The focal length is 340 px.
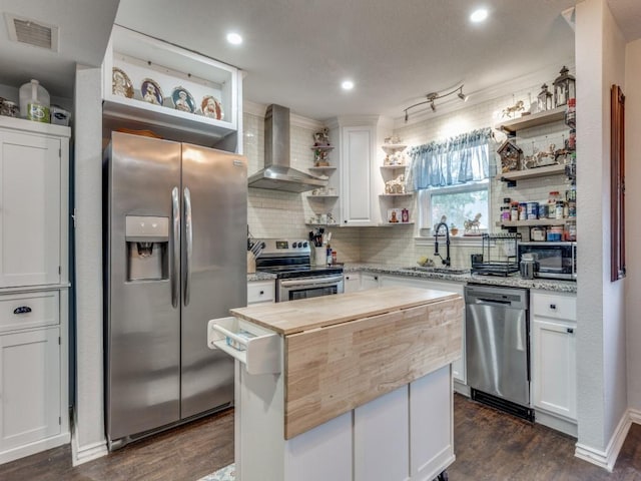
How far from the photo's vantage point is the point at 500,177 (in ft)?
10.2

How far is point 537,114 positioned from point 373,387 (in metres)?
2.63

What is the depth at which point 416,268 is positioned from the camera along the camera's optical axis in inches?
145

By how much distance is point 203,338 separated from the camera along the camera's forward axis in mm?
2424

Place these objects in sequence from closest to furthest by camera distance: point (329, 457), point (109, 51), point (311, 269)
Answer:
point (329, 457)
point (109, 51)
point (311, 269)

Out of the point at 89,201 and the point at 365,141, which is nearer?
the point at 89,201

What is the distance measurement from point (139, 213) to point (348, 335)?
1592 mm

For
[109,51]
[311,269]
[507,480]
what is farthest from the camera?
[311,269]

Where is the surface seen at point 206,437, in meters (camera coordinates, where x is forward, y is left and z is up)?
(2.27, 0.76, -1.32)

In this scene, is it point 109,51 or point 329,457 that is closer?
point 329,457

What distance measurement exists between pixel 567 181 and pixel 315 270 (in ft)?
7.57

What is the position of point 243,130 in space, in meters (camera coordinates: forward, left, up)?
(3.70, 0.84, 1.20)

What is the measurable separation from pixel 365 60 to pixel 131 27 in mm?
1717

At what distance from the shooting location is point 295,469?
123cm

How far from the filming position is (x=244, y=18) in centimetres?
220

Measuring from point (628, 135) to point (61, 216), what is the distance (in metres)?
3.97

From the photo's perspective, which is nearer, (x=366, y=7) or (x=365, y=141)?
(x=366, y=7)

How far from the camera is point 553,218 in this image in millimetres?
2729

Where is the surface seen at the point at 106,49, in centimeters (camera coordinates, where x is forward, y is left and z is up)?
(198, 125, 112)

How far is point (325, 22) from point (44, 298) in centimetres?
254

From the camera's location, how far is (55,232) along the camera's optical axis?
2172mm

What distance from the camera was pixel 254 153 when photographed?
3744mm

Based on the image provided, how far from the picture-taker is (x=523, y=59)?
275 centimetres
